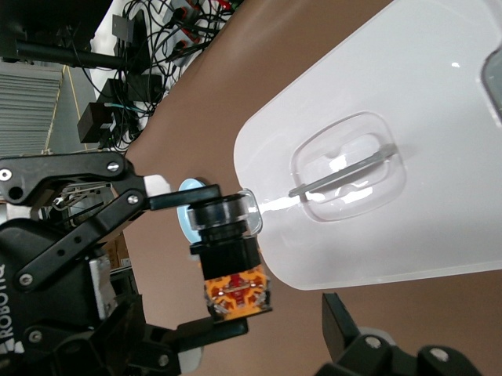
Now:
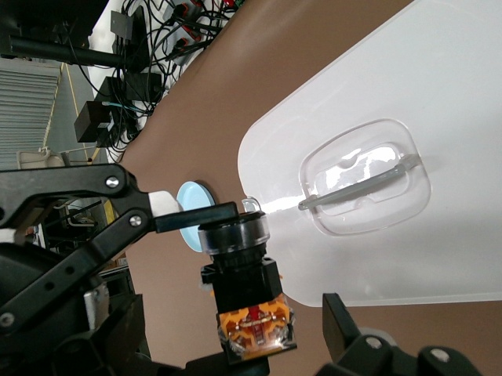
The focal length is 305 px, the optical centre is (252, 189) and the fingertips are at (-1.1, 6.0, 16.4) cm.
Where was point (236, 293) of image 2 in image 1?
[220, 263]
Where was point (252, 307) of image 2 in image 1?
[233, 275]
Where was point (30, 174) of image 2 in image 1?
[43, 159]
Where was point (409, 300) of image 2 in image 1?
[388, 278]
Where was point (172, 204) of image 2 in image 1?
[164, 185]
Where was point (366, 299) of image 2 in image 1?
[351, 280]
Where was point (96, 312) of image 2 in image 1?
[99, 276]
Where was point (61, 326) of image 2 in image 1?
[71, 287]
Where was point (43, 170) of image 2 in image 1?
[55, 156]
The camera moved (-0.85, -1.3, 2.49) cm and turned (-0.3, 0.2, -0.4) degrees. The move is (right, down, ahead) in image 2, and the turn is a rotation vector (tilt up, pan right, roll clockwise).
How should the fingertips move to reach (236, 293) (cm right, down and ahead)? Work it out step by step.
Same point in image 1: (220, 263)
Lens distortion: small
Without the rotation = (220, 263) rotated by (0.3, -0.2, 0.4) degrees = (218, 261)
Shift in y = 261 − 293 = -32 px
Pixels from centre = 261 − 189 = 72 px
Depth = (focal length × move down − pixels from centre × move ahead) ÷ shift = (305 × (-1.3) − 72 × 2.49) ÷ (-32) = (-396.5 − 179.28) ÷ (-32) = -575.78 ÷ (-32) = 18.0 cm
Right of the camera = (x − centre x) × depth ÷ focal length = (236 − 252) × 18.0 ÷ 305 = -0.9 cm
Down from the camera = (y − centre y) × depth ÷ focal length = (293 − 189) × 18.0 ÷ 305 = 6.1 cm
From the fingertips = (right, down, depth) − fingertips = (-0.9, 6.1, 18.0) − (-1.1, 6.0, 16.4) = (0.2, 0.1, 1.6) cm
Between the fingers? no
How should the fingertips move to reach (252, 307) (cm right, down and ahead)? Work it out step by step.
Same point in image 1: (233, 275)
Lens distortion: small
Without the rotation = (233, 275) rotated by (0.3, -0.2, 0.4) degrees = (231, 273)
Shift in y = 273 − 307 = -34 px
Pixels from centre = 273 − 189 = 84 px
Depth = (focal length × move down − pixels from centre × move ahead) ÷ shift = (305 × (-1.3) − 84 × 2.49) ÷ (-34) = (-396.5 − 209.16) ÷ (-34) = -605.66 ÷ (-34) = 17.8 cm
Right of the camera = (x − centre x) × depth ÷ focal length = (252 − 252) × 17.8 ÷ 305 = 0.0 cm
Down from the camera = (y − centre y) × depth ÷ focal length = (307 − 189) × 17.8 ÷ 305 = 6.9 cm
From the fingertips = (right, down, depth) − fingertips = (0.0, 6.9, 17.8) − (-1.1, 6.0, 16.4) = (1.1, 0.9, 1.4) cm
Between the fingers? maybe
